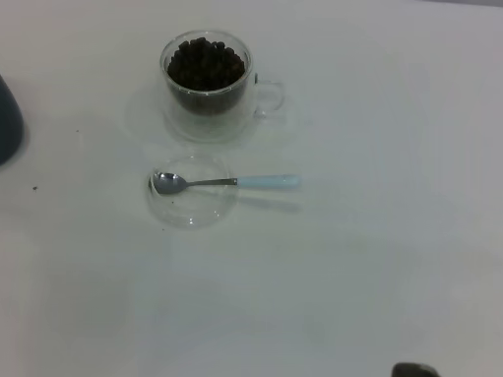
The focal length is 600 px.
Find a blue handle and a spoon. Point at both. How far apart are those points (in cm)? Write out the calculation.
Blue handle: pixel (290, 181), depth ≈ 58.0 cm
Spoon: pixel (167, 182), depth ≈ 57.7 cm
Gap across the image ≈ 11.9 cm
Depth gap = 58.0 - 57.7 = 0.3 cm
Total distance = √(gap across the image² + depth gap²) = √(11.9² + 0.3²) = 11.9 cm
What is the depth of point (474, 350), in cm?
49.2
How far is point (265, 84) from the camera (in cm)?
64.5
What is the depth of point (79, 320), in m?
0.50
